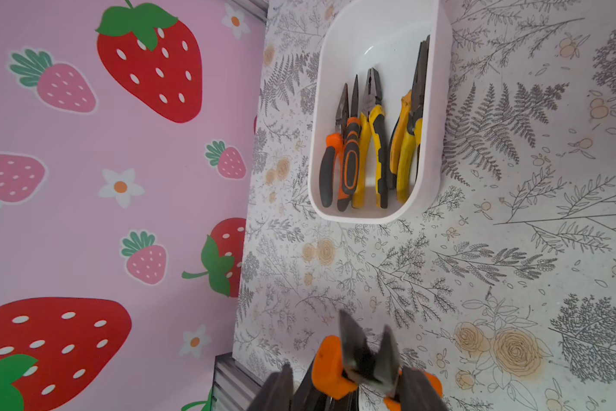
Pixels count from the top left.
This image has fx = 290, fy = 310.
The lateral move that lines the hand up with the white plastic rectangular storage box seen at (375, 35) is 4.1 centimeters to the right.
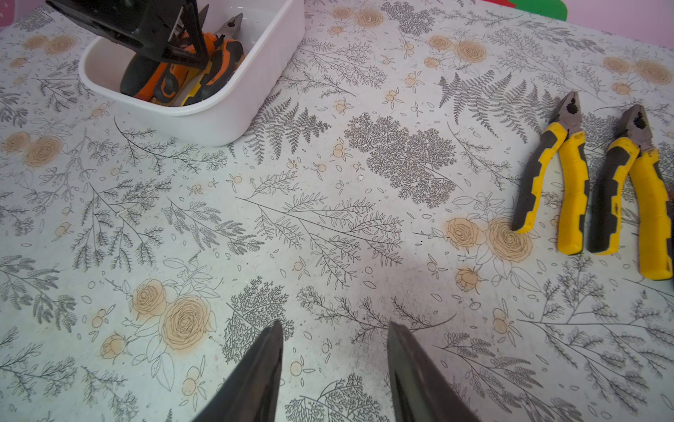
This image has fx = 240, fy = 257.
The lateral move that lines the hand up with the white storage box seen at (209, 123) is 11.7 centimeters to the left.
